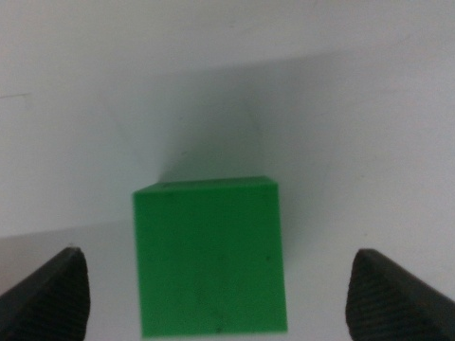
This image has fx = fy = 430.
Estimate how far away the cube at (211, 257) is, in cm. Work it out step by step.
True size ≈ 4.9 cm
Edge pixels: (136, 262), (282, 254)
Size in pixels = √((282 - 136)² + (262 - 254)²) = 146 px
Depth = focal length · true size / size in pixels = 430 · 4.9 / 146 = 14.4 cm
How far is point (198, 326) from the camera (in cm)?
14.5
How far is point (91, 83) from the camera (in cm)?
19.1
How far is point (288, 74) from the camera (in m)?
0.187
